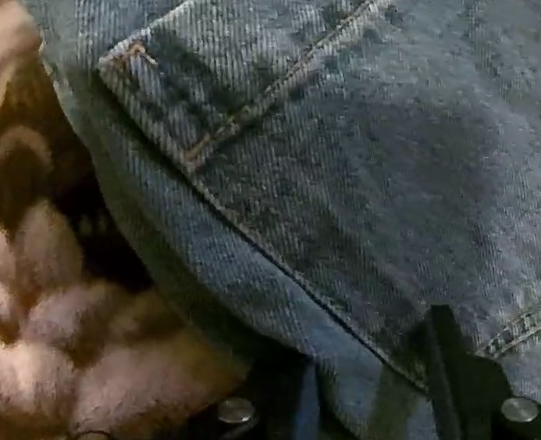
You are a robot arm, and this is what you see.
What's the distance from my viewpoint to the jeans at (368,51), in metres?
0.101
between the spot at pixel (154,280) and the spot at pixel (108,53) which is further from camera
spot at pixel (154,280)
What is the direct line distance between the spot at pixel (16,430) and the spot at pixel (154,280), in metres?
0.053
